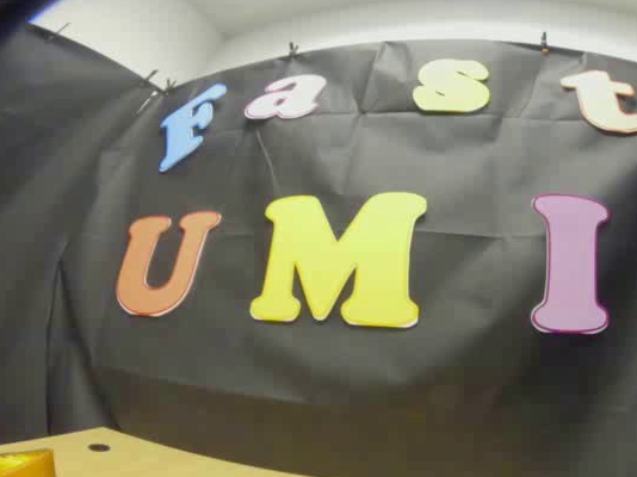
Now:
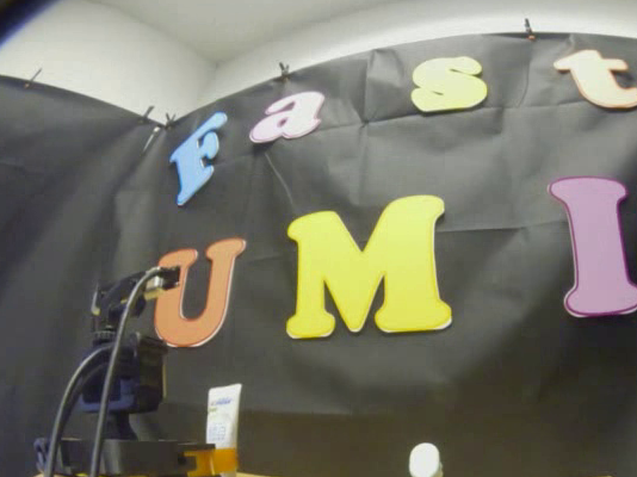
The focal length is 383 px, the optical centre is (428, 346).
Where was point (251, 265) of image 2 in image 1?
[223, 240]
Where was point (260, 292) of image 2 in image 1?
[228, 269]
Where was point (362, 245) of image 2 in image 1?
[338, 234]
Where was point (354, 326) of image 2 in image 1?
[319, 314]
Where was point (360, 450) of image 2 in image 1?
[310, 440]
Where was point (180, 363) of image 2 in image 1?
[137, 331]
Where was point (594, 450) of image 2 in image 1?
[543, 463]
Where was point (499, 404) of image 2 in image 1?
[452, 408]
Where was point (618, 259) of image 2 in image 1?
[589, 280]
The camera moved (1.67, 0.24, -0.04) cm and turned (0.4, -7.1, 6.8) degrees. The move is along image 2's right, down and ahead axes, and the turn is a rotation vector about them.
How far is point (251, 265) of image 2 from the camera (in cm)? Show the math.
Match in image 1: (223, 240)
Lens distortion: too large to triangulate
Depth by eye ~ 82.2 cm
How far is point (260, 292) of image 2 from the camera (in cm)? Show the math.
Match in image 1: (228, 269)
Lens distortion: too large to triangulate
Depth by eye ~ 81.0 cm
